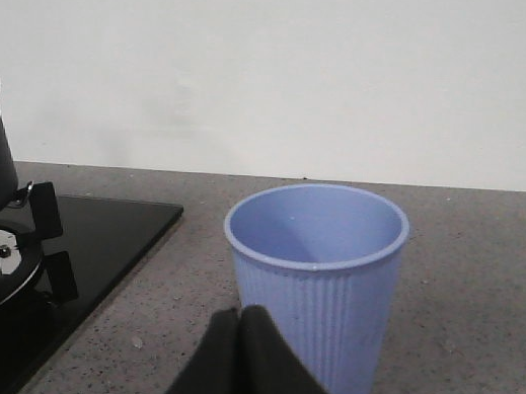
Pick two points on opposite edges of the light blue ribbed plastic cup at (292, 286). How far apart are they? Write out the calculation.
Real span ~ 6.9 cm
Opposite edges: (236, 273), (388, 310)
Span in pixels = sqrt((388 - 236)**2 + (310 - 273)**2) = 156 px
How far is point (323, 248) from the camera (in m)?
0.267
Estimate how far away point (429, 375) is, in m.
0.278
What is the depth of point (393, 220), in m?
0.228
